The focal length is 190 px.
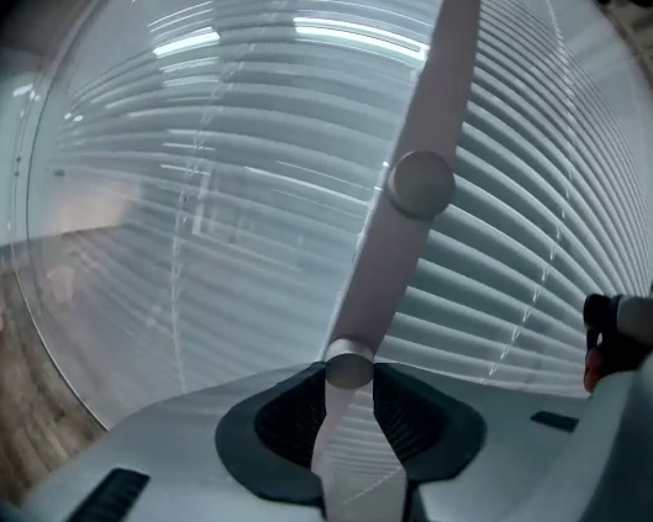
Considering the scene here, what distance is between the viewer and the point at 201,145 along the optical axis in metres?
0.127

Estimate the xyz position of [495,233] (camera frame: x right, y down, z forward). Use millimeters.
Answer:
(137, -25, 117)

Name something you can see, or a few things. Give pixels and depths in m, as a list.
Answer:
- round collar (421, 185): 0.079 m
- blinds (199, 168): 0.131 m
- wand (426, 142): 0.087 m

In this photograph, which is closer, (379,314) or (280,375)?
(379,314)

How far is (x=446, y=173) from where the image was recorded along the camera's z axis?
0.079m

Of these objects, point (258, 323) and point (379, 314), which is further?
point (258, 323)

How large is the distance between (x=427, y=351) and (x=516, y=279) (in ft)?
0.358

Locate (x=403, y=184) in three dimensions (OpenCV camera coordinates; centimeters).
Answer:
(3.5, -3.6, 8.0)

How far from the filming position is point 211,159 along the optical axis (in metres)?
0.129

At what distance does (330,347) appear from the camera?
0.343ft

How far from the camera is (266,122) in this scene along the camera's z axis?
0.119 metres

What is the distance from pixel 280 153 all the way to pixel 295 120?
2.7 cm

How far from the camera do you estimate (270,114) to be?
0.118 metres

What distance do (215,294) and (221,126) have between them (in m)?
0.136

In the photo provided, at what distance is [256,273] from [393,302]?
0.101 meters

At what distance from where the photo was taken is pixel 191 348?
0.164m

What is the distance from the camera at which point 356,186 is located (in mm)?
121
